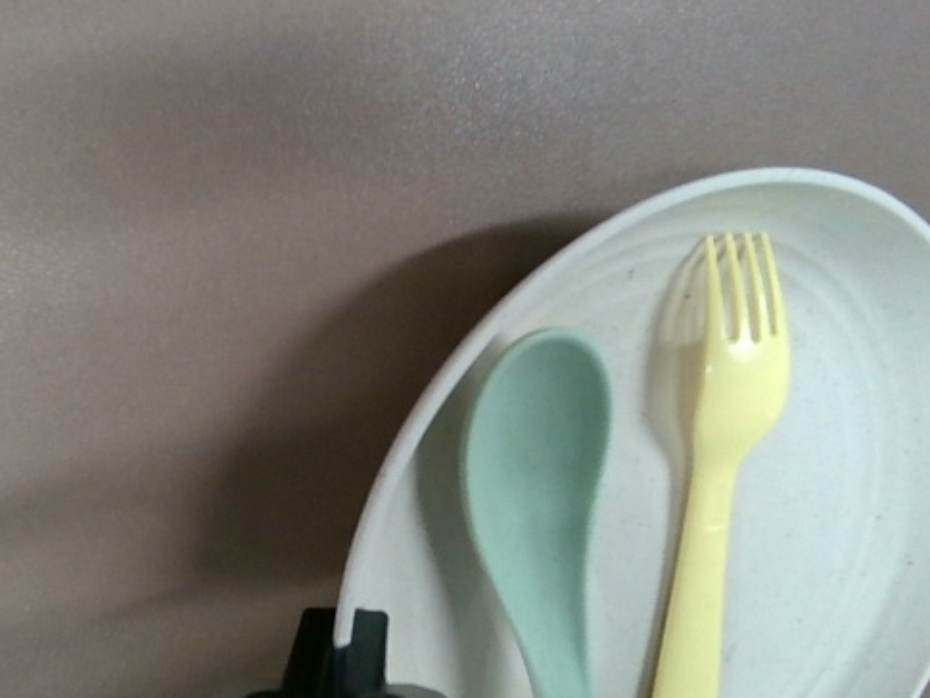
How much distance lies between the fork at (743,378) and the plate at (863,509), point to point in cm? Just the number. 7.9
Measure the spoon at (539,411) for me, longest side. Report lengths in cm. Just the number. 7.6
